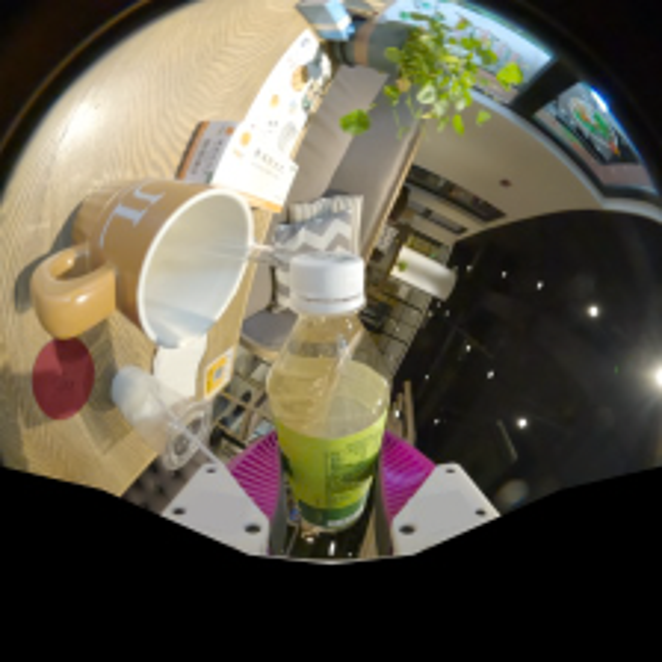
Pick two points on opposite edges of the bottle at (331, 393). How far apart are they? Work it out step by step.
Physical size ~ 4.7 cm
Endpoints: (267, 393), (388, 393)
Size in the image = 388 - 267 = 121 px
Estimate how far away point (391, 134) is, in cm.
101.9
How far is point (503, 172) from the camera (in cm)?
170.8
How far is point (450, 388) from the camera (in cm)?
394.5
